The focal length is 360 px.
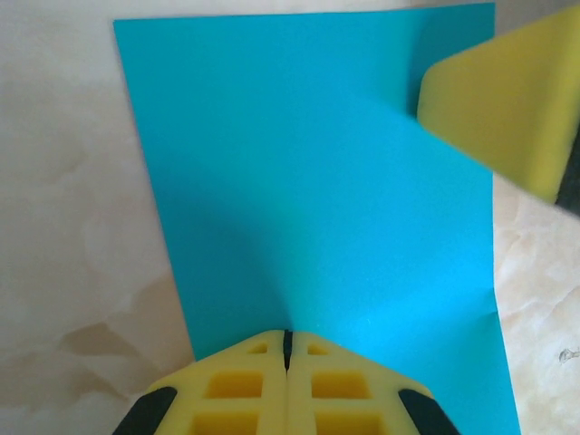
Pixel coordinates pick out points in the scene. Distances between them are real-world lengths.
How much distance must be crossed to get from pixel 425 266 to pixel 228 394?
0.222ft

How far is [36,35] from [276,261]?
6.6cm

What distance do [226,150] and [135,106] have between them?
20 millimetres

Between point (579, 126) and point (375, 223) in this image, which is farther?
point (375, 223)

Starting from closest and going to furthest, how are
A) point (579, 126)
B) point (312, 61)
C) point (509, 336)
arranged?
point (579, 126) < point (312, 61) < point (509, 336)

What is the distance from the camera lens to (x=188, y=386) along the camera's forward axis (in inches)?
2.55

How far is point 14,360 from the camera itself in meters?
0.071

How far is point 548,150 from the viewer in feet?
0.208

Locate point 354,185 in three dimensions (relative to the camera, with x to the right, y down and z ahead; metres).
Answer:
(0.018, -0.009, 0.093)

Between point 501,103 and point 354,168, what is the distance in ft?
0.113

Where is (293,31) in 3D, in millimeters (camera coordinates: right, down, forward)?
(2, -42, 79)

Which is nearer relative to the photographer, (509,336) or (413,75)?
(413,75)

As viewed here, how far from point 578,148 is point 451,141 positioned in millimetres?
26

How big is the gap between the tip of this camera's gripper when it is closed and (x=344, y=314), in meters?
0.019

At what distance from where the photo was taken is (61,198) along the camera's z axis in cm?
6.9

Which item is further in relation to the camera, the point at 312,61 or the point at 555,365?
the point at 555,365

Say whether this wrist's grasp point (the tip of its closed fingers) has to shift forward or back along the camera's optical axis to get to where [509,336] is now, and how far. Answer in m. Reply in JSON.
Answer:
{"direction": "forward", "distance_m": 0.037}

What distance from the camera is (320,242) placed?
92 mm

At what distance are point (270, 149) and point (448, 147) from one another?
0.054m

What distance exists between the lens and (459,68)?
0.258 feet

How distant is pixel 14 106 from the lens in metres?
0.064

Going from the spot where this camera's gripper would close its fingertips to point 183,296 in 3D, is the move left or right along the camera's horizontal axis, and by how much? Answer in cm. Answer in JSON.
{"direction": "left", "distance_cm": 2.4}

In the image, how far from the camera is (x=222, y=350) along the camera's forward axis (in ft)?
0.287

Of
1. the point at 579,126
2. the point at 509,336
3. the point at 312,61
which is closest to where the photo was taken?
the point at 579,126

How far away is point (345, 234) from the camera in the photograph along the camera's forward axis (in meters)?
0.095

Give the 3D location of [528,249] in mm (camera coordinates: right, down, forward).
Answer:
(87, 10, 126)

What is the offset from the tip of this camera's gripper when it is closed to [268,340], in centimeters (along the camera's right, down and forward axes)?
(-0.4, -0.6, -0.9)
